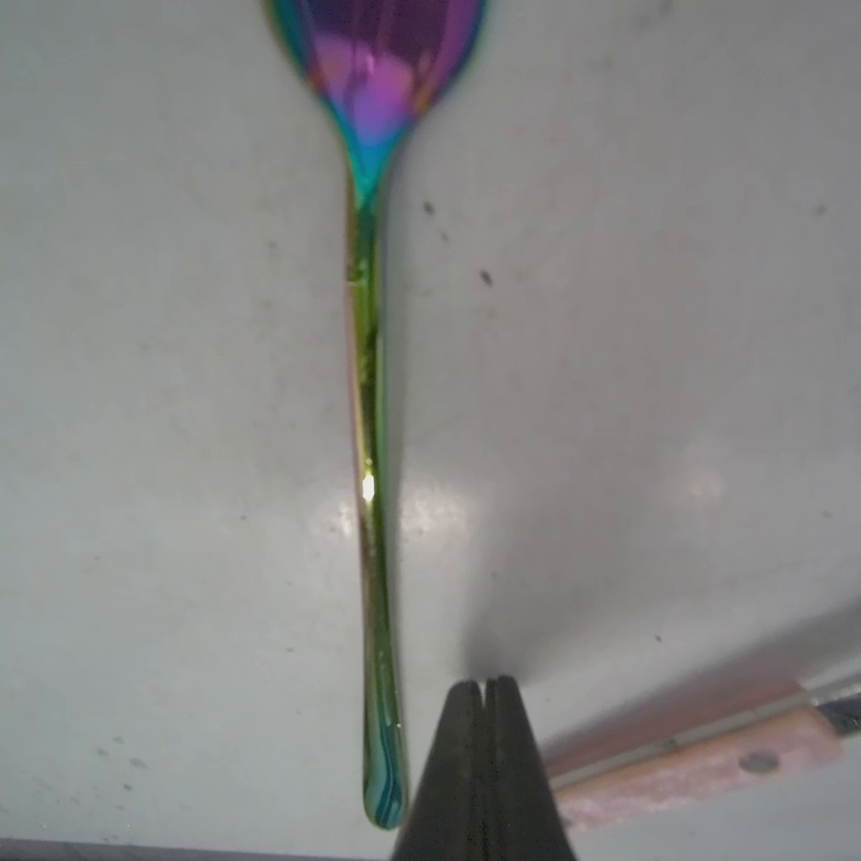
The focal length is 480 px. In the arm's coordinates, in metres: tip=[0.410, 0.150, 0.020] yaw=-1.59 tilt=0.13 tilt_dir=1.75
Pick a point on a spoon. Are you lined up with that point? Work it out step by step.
Spoon: at (380, 55)
Spot straight below the gripper: (495, 687)
Offset right in the picture ≈ -0.013 m
Offset up in the picture ≈ 0.099 m
Picture right, in the arm's axes = (cos(yaw), sin(yaw)) = (cos(-1.59), sin(-1.59)) = (-0.019, -1.000)
Picture up, in the arm's axes = (-sin(yaw), cos(yaw)) = (1.000, -0.019)
Move = offset right * picture right + offset up * picture up = -0.013 * (-0.019, -1.000) + 0.099 * (1.000, -0.019) = (0.099, 0.011) m
New position = tip + move = (0.410, 0.150) + (0.099, 0.011) = (0.509, 0.161) m
Distance to move = sqrt(0.099^2 + 0.011^2) = 0.100 m
Lined up (within 0.02 m)? 0.100 >= 0.02, so no
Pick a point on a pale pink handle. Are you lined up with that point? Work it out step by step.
Pale pink handle: at (791, 742)
Spot straight below the gripper: (495, 687)
Offset right in the picture ≈ 0.052 m
Offset up in the picture ≈ 0.007 m (as if seen from straight overhead; perspective puts the point's pixel below the landing spot)
Picture right, in the arm's axes = (cos(yaw), sin(yaw)) = (cos(-1.59), sin(-1.59)) = (-0.019, -1.000)
Picture up, in the arm's axes = (-sin(yaw), cos(yaw)) = (1.000, -0.019)
Move = offset right * picture right + offset up * picture up = 0.052 * (-0.019, -1.000) + 0.007 * (1.000, -0.019) = (0.006, -0.052) m
New position = tip + move = (0.410, 0.150) + (0.006, -0.052) = (0.416, 0.098) m
Distance to move = sqrt(0.006^2 + (-0.052)^2) = 0.052 m
Lined up (within 0.02 m)? 0.052 >= 0.02, so no
